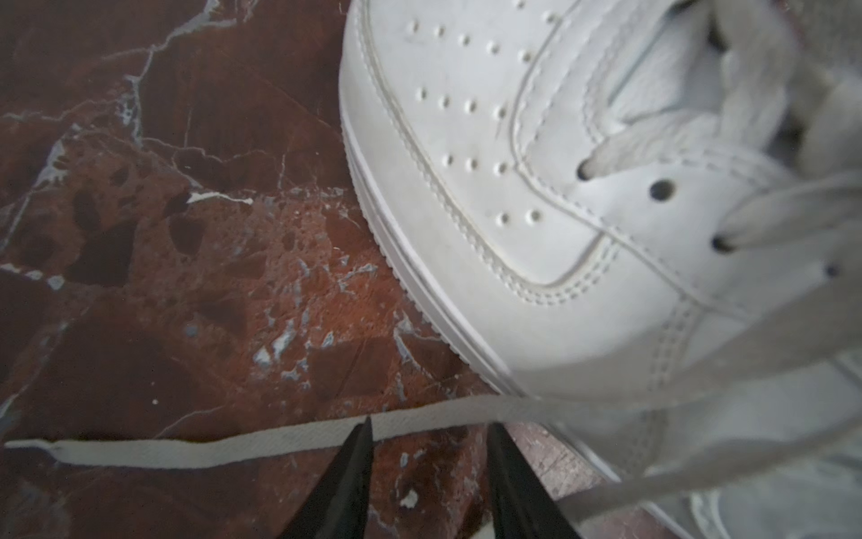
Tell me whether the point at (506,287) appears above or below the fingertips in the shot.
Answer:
In the shot, the point at (506,287) is above the fingertips.
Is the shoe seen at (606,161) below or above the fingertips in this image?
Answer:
In the image, the shoe seen at (606,161) is above the fingertips.
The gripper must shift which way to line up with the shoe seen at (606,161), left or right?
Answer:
Easy: right.
